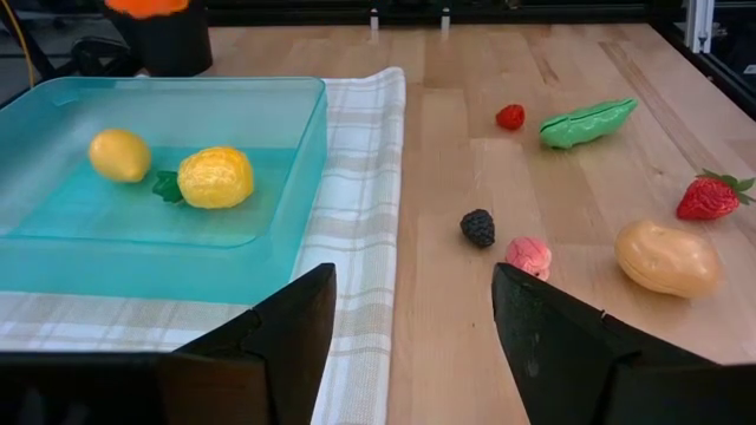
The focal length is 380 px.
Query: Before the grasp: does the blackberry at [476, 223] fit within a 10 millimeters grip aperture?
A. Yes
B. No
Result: B. No
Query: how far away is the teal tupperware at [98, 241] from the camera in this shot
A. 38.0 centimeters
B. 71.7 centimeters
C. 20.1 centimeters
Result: C. 20.1 centimeters
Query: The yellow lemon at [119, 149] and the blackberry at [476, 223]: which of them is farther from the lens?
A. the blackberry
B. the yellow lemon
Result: B. the yellow lemon
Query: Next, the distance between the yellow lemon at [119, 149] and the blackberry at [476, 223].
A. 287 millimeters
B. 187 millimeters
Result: A. 287 millimeters
